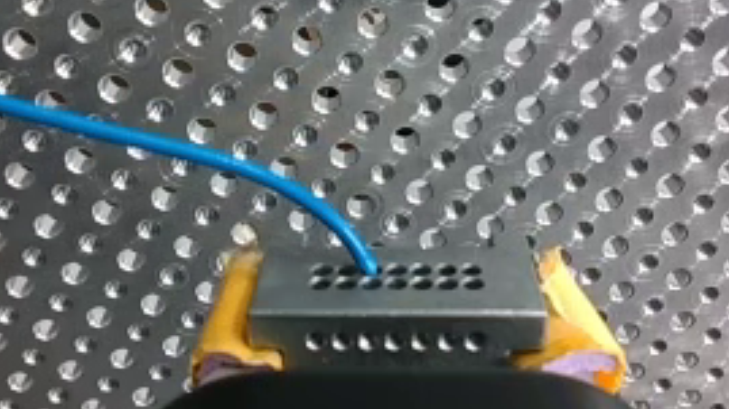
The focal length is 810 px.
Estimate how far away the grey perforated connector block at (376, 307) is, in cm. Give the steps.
True span: about 4.0 cm
Edges: (253, 307), (543, 307)
Apparent span = 543 - 253 = 290 px
Distance from the camera = focal length * true span / apparent span = 810 * 4.0 / 290 = 11.2 cm
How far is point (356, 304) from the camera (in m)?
0.113
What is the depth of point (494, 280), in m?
0.118
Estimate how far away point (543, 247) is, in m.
0.282
